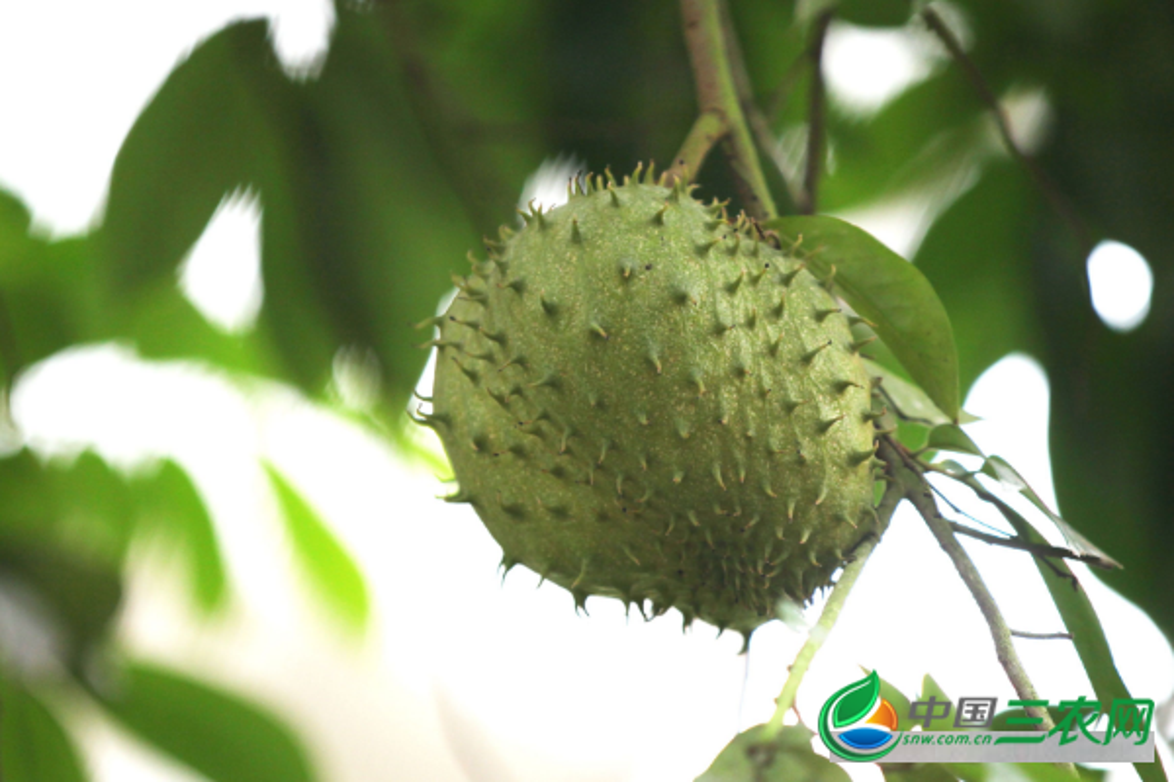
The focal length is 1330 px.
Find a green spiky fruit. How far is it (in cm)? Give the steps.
Location: (656, 409)
Endpoints: (488, 260), (840, 562)
Size in pixels = sqrt((840 - 488)**2 + (562 - 260)**2) = 464 px
True size ~ 13.8 cm
Distance = focal length * true size / size in pixels = 1330 * 13.8 / 464 = 39.6 cm
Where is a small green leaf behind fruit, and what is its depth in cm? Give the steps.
Location: (883, 298)
Endpoints: (807, 216), (957, 417)
Size in pixels = sqrt((957 - 807)**2 + (417 - 216)**2) = 251 px
True size ~ 8.0 cm
Distance = focal length * true size / size in pixels = 1330 * 8.0 / 251 = 42.4 cm
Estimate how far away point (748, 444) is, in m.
0.386
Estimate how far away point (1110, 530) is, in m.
0.630
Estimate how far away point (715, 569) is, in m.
0.415
